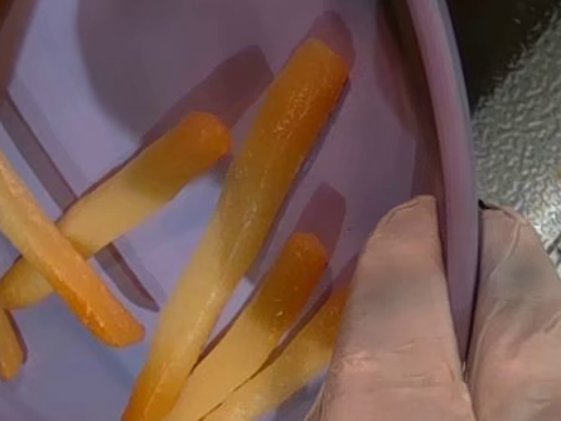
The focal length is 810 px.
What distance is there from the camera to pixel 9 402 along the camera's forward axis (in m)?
0.200

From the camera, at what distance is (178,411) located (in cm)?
16.7

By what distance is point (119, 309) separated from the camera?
178 mm

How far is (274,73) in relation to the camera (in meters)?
0.152

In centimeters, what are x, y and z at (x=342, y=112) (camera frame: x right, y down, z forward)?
(1.1, -1.7, 14.4)

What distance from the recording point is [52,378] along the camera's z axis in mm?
200

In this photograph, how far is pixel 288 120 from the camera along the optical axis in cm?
14.3

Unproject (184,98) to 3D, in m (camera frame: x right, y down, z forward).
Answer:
(-0.019, -0.022, 0.170)

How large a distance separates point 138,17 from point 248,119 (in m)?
0.032

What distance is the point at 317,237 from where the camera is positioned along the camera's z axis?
0.499 ft

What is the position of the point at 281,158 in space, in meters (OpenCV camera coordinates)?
(0.001, -0.009, 0.145)

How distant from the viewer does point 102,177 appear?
186 mm

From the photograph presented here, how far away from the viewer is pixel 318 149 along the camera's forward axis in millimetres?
148
